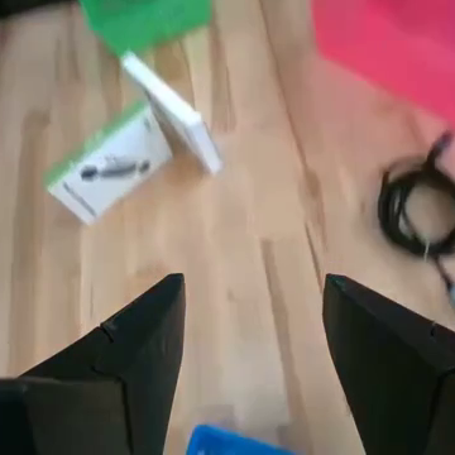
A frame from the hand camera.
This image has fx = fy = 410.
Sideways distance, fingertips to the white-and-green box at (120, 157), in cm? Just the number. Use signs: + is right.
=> -10.7
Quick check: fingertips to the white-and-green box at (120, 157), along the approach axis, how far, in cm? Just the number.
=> 28.4
